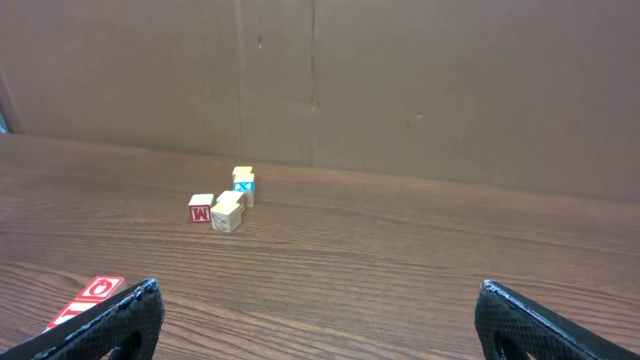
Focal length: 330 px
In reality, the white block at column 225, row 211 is 37 millimeters wide.
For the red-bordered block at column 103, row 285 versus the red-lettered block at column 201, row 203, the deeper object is the red-lettered block.
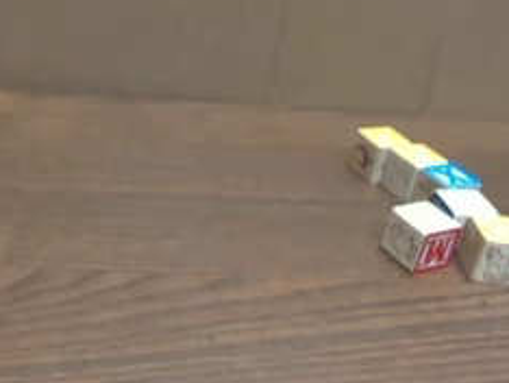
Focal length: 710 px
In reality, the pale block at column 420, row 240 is 43 millimeters wide.
